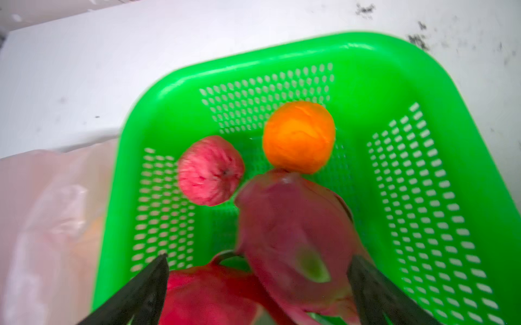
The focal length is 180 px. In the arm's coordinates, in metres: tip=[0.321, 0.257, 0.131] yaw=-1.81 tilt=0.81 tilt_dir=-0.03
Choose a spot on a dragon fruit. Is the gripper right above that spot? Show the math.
Dragon fruit: at (299, 243)
Spot straight below the gripper: (269, 256)
Offset right in the image ≈ 0.020 m
Offset up in the image ≈ 0.008 m
Image right, in the arm's axes = (cos(yaw), sin(yaw)) = (cos(-1.81), sin(-1.81)) = (-0.237, -0.972)
Image up, in the arm's axes = (-sin(yaw), cos(yaw)) = (0.972, -0.237)
Move = offset right × image right + offset up × image up = 0.020 × (-0.237, -0.972) + 0.008 × (0.972, -0.237) = (0.003, -0.021) m
New position = tip + move = (0.321, 0.257) + (0.003, -0.021) = (0.324, 0.236) m
Distance to move = √(0.003² + (-0.021)²) = 0.021 m
Lined up (within 0.02 m)? 0.021 ≥ 0.02, so no
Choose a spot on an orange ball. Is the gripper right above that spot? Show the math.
Orange ball: at (299, 129)
Spot straight below the gripper: (269, 256)
Offset right in the image ≈ 0.025 m
Offset up in the image ≈ 0.095 m
Image right, in the arm's axes = (cos(yaw), sin(yaw)) = (cos(-1.81), sin(-1.81)) = (-0.237, -0.972)
Image up, in the arm's axes = (-sin(yaw), cos(yaw)) = (0.972, -0.237)
Move = offset right × image right + offset up × image up = 0.025 × (-0.237, -0.972) + 0.095 × (0.972, -0.237) = (0.086, -0.047) m
New position = tip + move = (0.321, 0.257) + (0.086, -0.047) = (0.407, 0.210) m
Distance to move = √(0.086² + (-0.047)²) = 0.098 m
Lined up (within 0.02 m)? 0.098 ≥ 0.02, so no
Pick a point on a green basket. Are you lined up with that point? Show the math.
Green basket: at (411, 171)
Spot straight below the gripper: (269, 256)
Offset right in the image ≈ 0.114 m
Offset up in the image ≈ 0.060 m
Image right, in the arm's axes = (cos(yaw), sin(yaw)) = (cos(-1.81), sin(-1.81)) = (-0.237, -0.972)
Image up, in the arm's axes = (-sin(yaw), cos(yaw)) = (0.972, -0.237)
Move = offset right × image right + offset up × image up = 0.114 × (-0.237, -0.972) + 0.060 × (0.972, -0.237) = (0.031, -0.125) m
New position = tip + move = (0.321, 0.257) + (0.031, -0.125) = (0.352, 0.132) m
Distance to move = √(0.031² + (-0.125)²) = 0.129 m
Lined up (within 0.02 m)? 0.129 ≥ 0.02, so no
